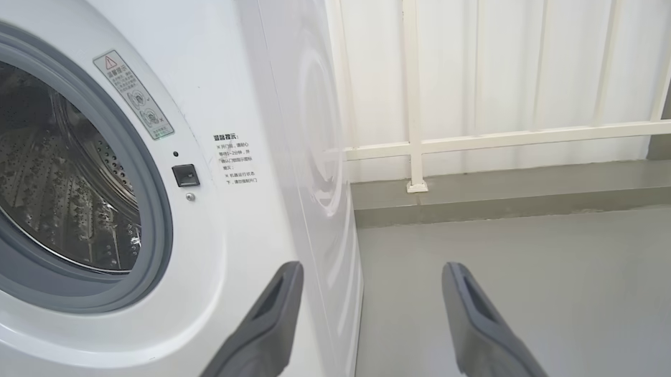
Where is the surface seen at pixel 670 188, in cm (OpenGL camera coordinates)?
(101.3, 0.4, -95.0)

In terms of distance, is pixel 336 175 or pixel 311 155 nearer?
pixel 311 155

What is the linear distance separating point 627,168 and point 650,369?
861mm

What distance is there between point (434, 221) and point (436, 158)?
0.284 meters

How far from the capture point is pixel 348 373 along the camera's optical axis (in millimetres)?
566

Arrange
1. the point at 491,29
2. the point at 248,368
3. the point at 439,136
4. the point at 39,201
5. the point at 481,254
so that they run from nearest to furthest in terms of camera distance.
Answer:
the point at 248,368
the point at 39,201
the point at 481,254
the point at 491,29
the point at 439,136

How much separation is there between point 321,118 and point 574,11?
942 mm

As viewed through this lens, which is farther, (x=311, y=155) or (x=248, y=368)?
(x=311, y=155)

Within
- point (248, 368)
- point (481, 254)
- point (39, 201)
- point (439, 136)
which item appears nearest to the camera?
point (248, 368)

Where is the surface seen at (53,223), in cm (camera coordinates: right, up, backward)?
(-42.1, -5.3, -53.7)

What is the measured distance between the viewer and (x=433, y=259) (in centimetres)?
91.9

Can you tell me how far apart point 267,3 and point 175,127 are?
147 millimetres

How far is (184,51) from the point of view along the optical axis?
304mm

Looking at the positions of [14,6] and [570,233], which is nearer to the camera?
[14,6]

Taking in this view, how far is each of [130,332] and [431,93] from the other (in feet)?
3.316

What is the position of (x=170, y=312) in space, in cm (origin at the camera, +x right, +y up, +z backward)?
(-20.4, -15.5, -43.6)

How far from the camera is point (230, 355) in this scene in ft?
0.242

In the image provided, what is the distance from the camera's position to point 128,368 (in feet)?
1.501

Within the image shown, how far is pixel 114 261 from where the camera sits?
19.93 inches

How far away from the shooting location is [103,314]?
45.6cm

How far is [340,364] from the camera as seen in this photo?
51.9 centimetres

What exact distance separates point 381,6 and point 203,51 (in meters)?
0.874

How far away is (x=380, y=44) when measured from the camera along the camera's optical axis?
106.9 cm
